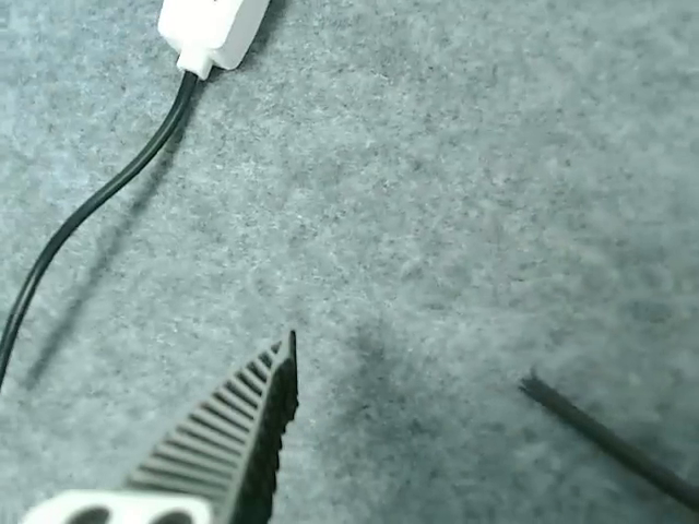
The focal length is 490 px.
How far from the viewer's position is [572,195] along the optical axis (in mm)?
160

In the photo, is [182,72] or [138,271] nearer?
[138,271]

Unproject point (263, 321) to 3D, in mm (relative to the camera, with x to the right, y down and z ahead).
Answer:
(-27, 19, 160)

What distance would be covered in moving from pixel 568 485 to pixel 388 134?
12.2cm

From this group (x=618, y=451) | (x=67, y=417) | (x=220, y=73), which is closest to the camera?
(x=618, y=451)

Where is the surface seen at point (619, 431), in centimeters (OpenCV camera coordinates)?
(7.6, 4.7, 13.9)

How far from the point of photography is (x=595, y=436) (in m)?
0.138

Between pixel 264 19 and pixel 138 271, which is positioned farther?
pixel 264 19

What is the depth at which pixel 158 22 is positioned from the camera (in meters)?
0.181

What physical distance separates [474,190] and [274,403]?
0.328ft

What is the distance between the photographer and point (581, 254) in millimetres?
155

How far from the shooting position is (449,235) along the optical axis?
0.527 feet

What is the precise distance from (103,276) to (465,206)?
12.6cm

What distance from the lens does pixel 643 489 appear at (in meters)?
0.134

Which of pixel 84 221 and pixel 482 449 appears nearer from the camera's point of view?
pixel 482 449

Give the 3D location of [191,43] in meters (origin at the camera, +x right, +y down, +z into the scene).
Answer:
(-0.056, -0.079, 0.177)

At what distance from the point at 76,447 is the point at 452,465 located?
0.380 feet

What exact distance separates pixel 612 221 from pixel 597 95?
45mm

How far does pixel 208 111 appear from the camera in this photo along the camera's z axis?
7.30 inches

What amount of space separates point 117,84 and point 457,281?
15.0 cm

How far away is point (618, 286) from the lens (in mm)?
151

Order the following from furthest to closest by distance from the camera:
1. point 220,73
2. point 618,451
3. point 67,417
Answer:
1. point 220,73
2. point 67,417
3. point 618,451

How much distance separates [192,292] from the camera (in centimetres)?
16.5
